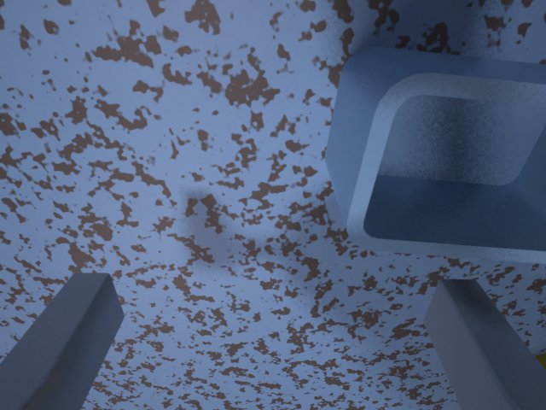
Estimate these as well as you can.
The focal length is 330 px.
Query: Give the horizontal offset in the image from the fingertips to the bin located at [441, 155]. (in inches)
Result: The left/right displacement of the bin located at [441, 155] relative to the tool tip is 2.8 in right.
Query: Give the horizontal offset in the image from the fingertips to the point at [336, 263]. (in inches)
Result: The left/right displacement of the point at [336, 263] relative to the tool tip is 1.3 in right.
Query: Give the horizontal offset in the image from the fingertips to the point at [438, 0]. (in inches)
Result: The left/right displacement of the point at [438, 0] relative to the tool tip is 2.2 in right.
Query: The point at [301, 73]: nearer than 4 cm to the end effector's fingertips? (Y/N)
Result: N
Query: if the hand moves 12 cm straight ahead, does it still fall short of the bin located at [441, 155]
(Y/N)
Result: N
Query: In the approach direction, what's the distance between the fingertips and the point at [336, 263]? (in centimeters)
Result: The axial distance from the jaws to the point at [336, 263] is 6.8 cm.
